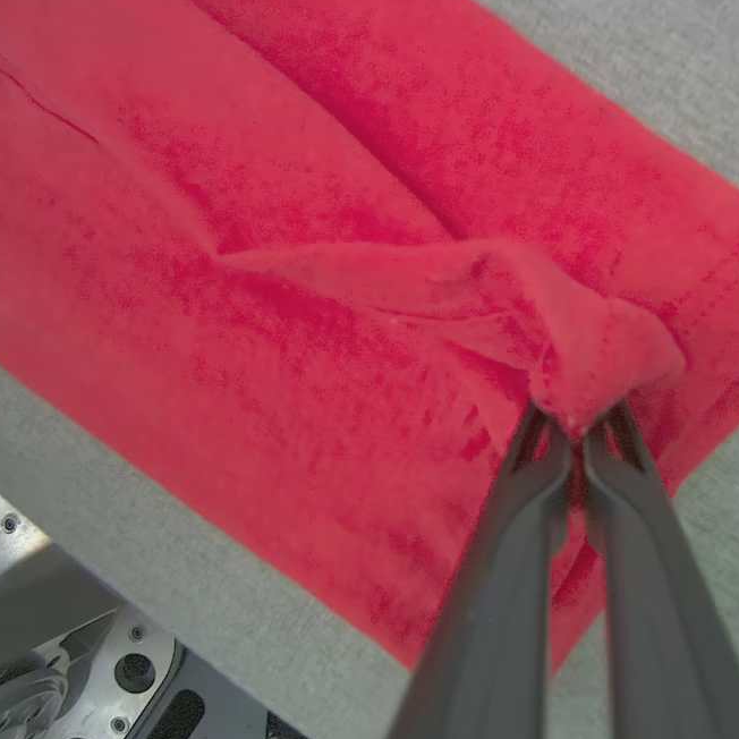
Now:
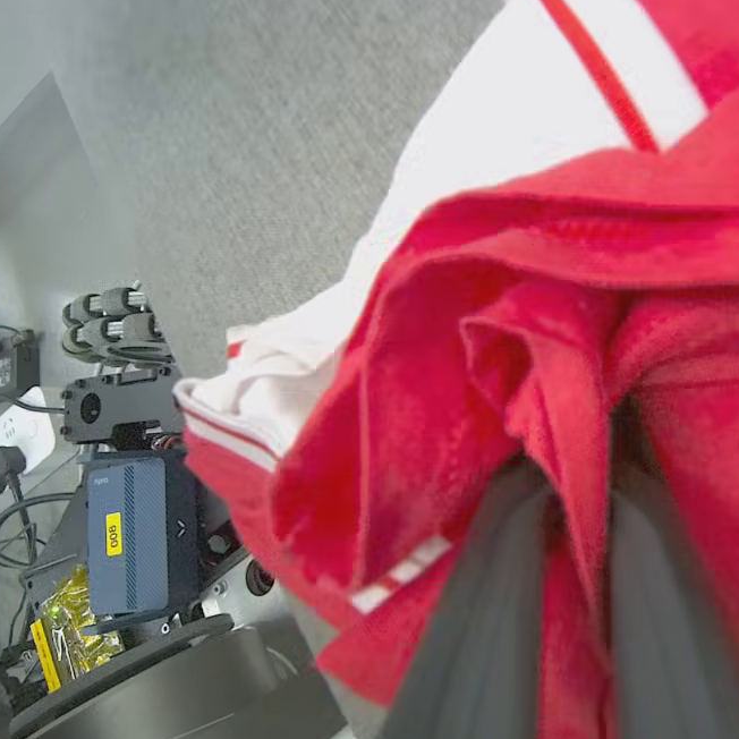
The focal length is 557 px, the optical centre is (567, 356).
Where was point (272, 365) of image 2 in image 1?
out of view
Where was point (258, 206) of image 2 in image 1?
out of view
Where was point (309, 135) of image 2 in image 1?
out of view
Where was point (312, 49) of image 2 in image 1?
out of view
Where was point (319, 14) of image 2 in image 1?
out of view
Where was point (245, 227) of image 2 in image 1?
out of view
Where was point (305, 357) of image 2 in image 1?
out of view
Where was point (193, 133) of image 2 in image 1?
out of view
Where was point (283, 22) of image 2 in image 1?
out of view
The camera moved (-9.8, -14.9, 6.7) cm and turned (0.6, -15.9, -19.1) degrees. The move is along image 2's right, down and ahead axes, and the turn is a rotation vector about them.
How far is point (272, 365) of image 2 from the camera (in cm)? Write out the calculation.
Match in image 1: out of view, so can't triangulate
Depth ≈ 12.7 cm
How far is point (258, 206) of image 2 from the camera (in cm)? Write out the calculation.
Match in image 1: out of view, so can't triangulate
Depth ≈ 14.8 cm
